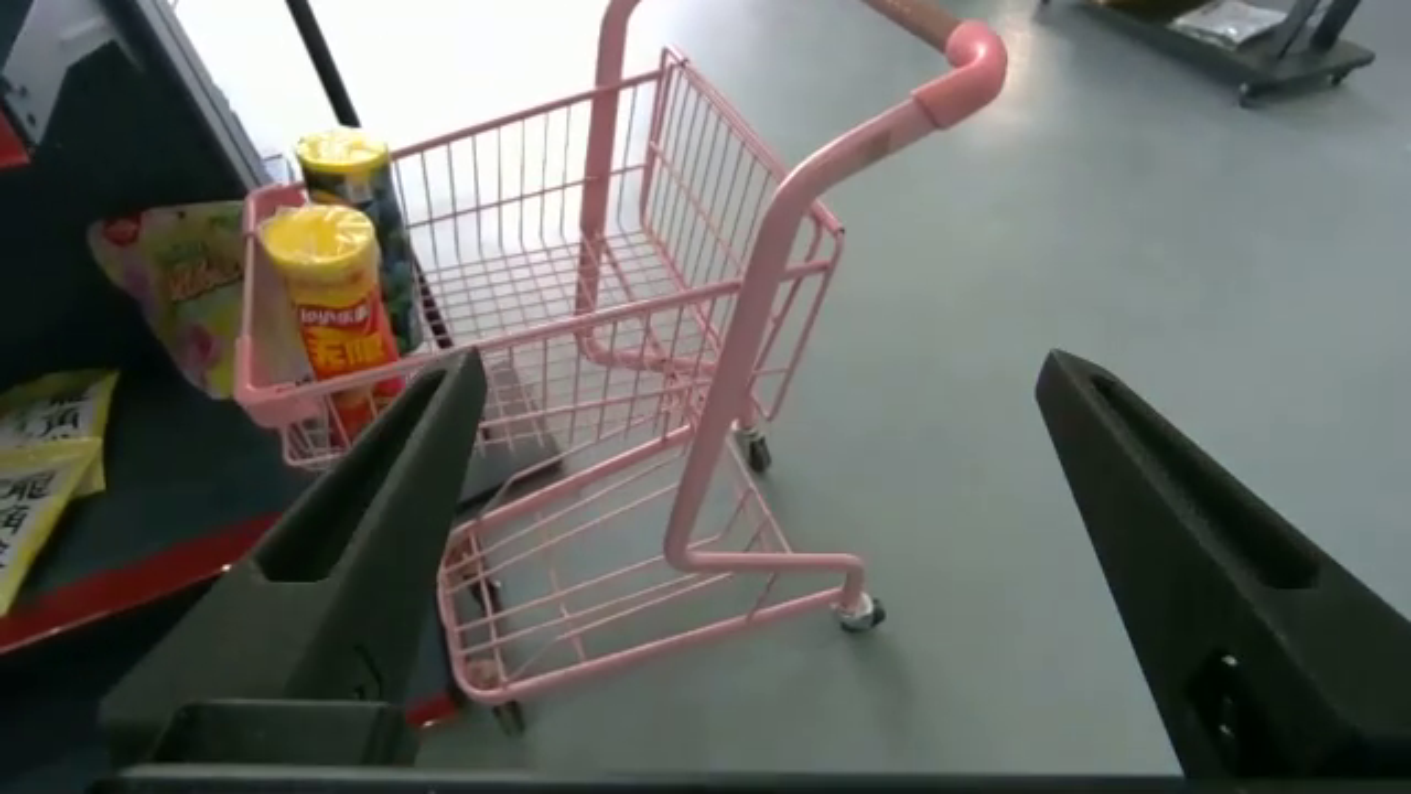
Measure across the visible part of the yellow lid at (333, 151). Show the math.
Real size ≈ 6.7 cm
Endpoints: (296, 151), (386, 151)
Apparent size = 386 − 296 = 90 px
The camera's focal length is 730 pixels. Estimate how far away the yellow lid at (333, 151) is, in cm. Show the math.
Distance = focal length × real size ÷ apparent size = 730 × 6.7 ÷ 90 = 54.3 cm
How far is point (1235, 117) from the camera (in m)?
2.283
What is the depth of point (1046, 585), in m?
1.226
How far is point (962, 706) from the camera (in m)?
1.088
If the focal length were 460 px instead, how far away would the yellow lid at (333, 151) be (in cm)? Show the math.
Distance = focal length × real size ÷ apparent size = 460 × 6.7 ÷ 90 = 34.2 cm
